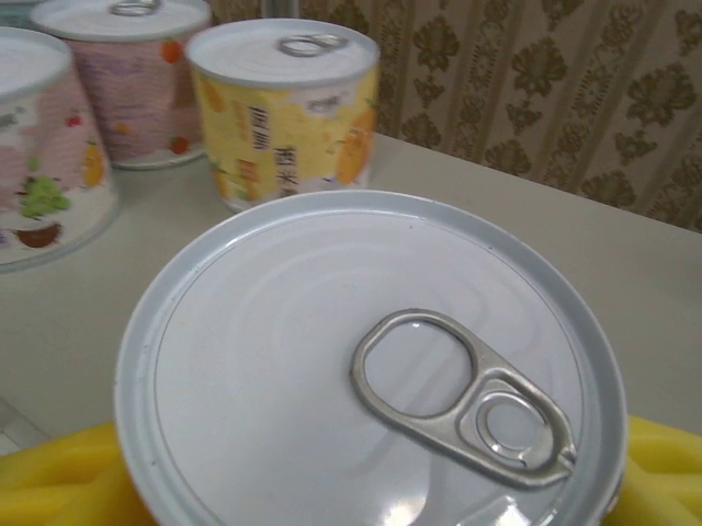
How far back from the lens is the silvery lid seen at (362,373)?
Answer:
Around 6.0 cm.
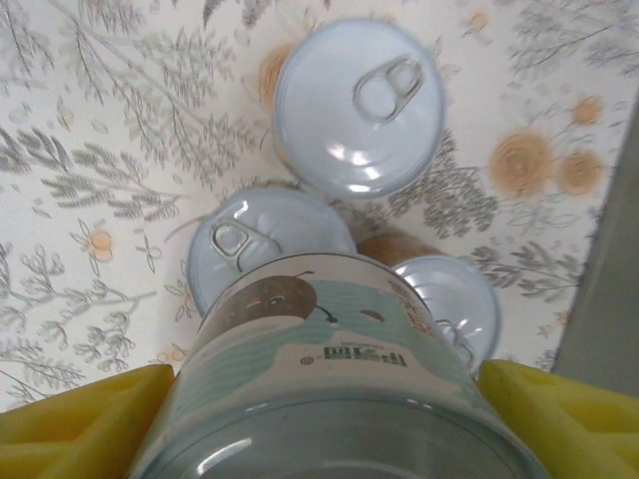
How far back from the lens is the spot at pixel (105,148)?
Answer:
Around 20.8 cm.
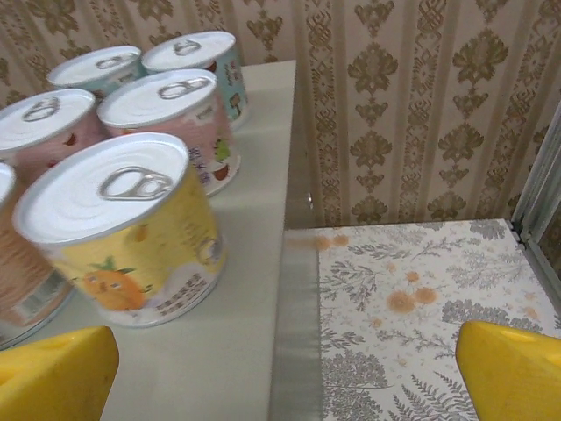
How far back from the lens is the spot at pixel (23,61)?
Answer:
Around 51.2 cm.
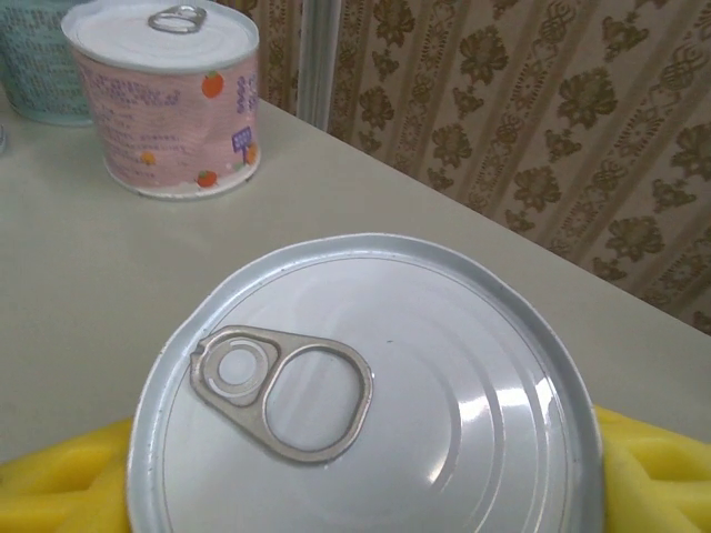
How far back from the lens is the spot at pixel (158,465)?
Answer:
Around 6.6 cm.
